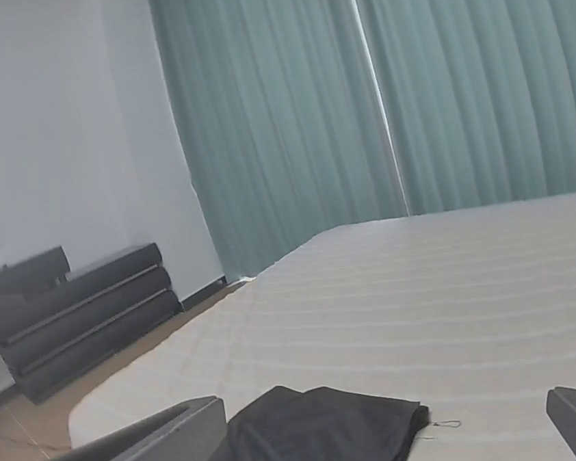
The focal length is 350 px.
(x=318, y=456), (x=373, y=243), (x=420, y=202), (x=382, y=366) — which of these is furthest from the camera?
(x=420, y=202)

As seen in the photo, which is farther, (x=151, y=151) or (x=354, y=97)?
(x=151, y=151)

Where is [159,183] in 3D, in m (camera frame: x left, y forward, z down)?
(0.953, 2.627, -0.336)

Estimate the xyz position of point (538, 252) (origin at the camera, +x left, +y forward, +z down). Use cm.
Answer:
(-66.0, 79.2, 6.4)

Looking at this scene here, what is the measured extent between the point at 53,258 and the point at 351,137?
1.905m

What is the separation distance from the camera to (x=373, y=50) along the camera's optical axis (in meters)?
1.756

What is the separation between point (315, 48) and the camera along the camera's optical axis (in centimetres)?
194.6

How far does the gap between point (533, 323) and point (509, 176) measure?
1.316 meters

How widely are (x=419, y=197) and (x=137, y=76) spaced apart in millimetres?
2191

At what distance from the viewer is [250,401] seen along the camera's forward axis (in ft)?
2.077

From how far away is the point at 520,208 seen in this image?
1200 mm

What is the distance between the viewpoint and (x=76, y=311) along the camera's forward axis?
210.8cm

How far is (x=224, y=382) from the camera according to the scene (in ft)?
2.372

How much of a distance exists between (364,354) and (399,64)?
62.91 inches

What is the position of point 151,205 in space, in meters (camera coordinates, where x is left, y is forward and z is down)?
(0.987, 2.564, -0.173)

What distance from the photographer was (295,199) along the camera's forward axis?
2.367 m

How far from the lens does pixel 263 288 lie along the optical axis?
4.076 feet

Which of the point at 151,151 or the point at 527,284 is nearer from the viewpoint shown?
the point at 527,284

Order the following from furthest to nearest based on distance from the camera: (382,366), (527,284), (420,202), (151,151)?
(151,151) → (420,202) → (527,284) → (382,366)

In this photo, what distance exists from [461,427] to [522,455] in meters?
0.097

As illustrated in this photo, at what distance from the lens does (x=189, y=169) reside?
2.836 m

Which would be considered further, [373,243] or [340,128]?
[340,128]

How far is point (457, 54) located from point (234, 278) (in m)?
2.296
